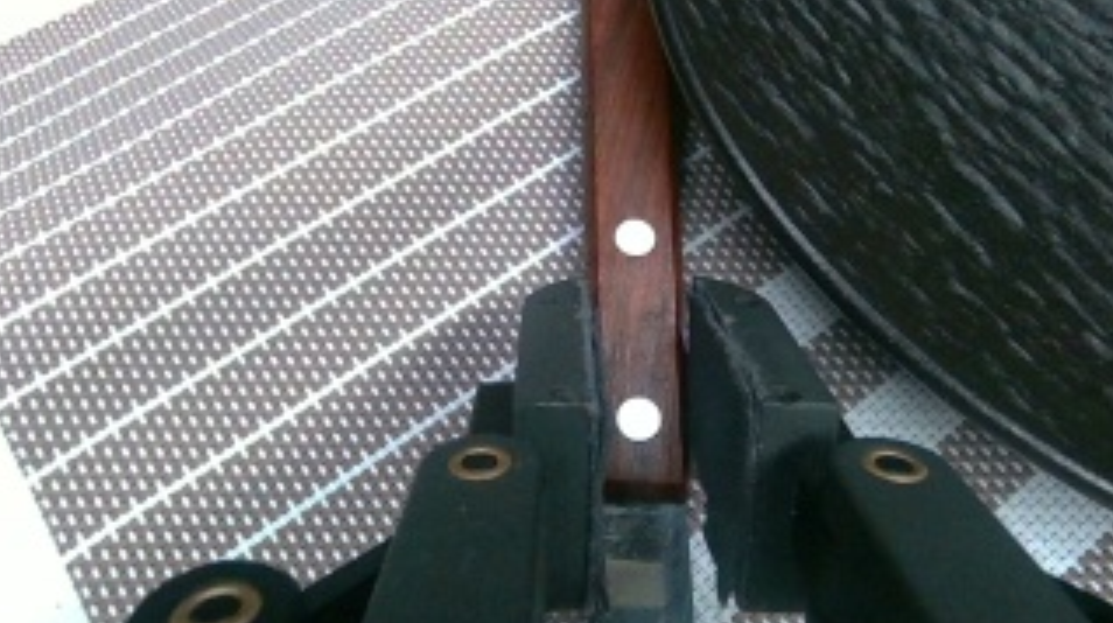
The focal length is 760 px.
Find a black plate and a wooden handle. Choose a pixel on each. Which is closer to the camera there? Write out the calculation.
Black plate: at (992, 61), depth ~ 12.5 cm
Wooden handle: at (631, 239), depth ~ 9.8 cm
Comparison: 9.8 < 12.5
Closer: wooden handle
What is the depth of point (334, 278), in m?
0.12
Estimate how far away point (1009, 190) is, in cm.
11.3
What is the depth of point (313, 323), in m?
0.12
